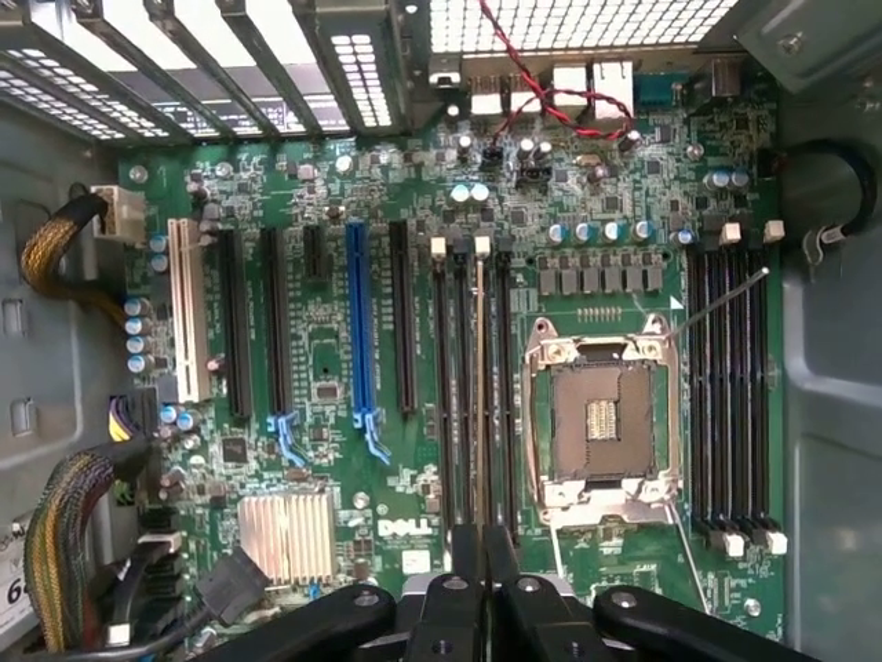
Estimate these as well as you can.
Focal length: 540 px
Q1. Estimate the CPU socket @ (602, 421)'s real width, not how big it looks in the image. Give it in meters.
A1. 0.077 meters.

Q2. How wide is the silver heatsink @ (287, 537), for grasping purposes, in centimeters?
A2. 4.5 centimeters.

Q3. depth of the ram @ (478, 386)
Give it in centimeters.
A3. 25.9 centimeters.

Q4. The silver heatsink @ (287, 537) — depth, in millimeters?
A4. 266 millimeters.

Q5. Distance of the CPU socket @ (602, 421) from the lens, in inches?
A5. 10.6 inches.

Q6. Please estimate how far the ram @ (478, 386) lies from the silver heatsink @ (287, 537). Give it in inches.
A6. 4.7 inches.

